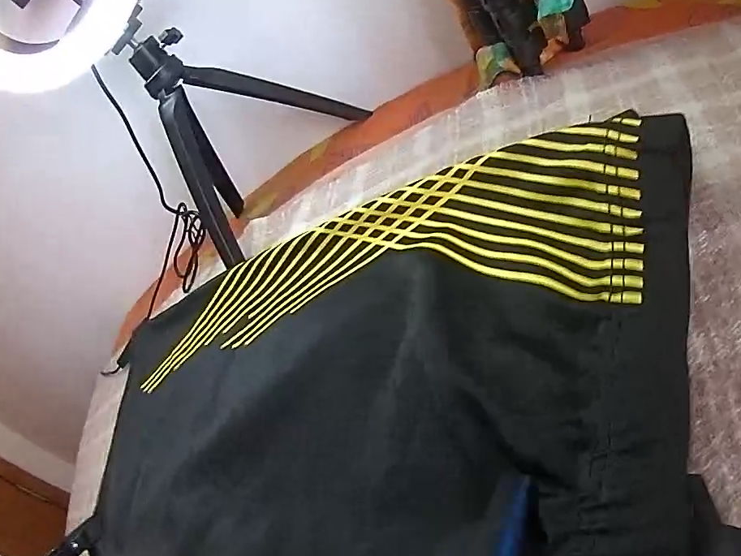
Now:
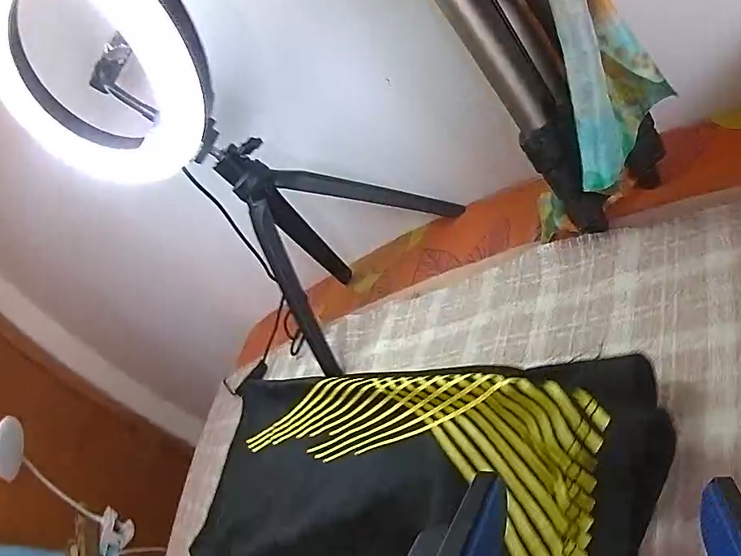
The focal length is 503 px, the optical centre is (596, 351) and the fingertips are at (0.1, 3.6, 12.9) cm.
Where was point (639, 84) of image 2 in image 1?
out of view
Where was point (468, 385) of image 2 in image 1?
[442, 181]
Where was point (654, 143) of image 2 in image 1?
[582, 9]
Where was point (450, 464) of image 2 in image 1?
[429, 256]
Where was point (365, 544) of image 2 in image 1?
[307, 398]
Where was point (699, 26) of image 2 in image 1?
out of view
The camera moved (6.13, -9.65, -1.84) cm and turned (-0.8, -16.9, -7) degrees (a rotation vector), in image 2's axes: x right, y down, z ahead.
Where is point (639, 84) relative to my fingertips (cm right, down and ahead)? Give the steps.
In image 1: out of view, so can't triangulate
Depth ≈ 22.1 cm
Right of the camera ≈ 2.1 cm
Down from the camera ≈ -13.1 cm
From the fingertips = (right, down, depth) − fingertips = (2.1, -13.1, 22.1) − (0.1, 3.6, 12.9) = (2.0, -16.7, 9.2) cm
Between the fingers? no
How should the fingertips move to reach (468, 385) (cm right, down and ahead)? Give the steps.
In image 1: (442, 181)
Lens distortion: large, but it mostly cancels out here
Corrected for the turn = (442, 181) rotated by (0.8, 16.9, 7) degrees = (615, 172)
Disparity in y = 172 − 385 = -213 px
Pixels from centre = 172 − 351 = -179 px
Depth = (focal length × move down − pixels from centre × move ahead) ÷ disparity = (503 × (-9.65) − (-179) × (-1.84)) ÷ (-213) = (-4853.95 − 329.36) ÷ (-213) = -5183.31 ÷ (-213) = 24.3 cm
Right of the camera = (x − centre x) × depth ÷ focal length = (468 − 596) × 24.3 ÷ 503 = -6.2 cm
Down from the camera = (y − centre y) × depth ÷ focal length = (385 − 351) × 24.3 ÷ 503 = 1.6 cm
From the fingertips = (right, down, depth) − fingertips = (-6.2, 1.6, 24.3) − (0.1, 3.6, 12.9) = (-6.3, -2.0, 11.4) cm
Between the fingers? no
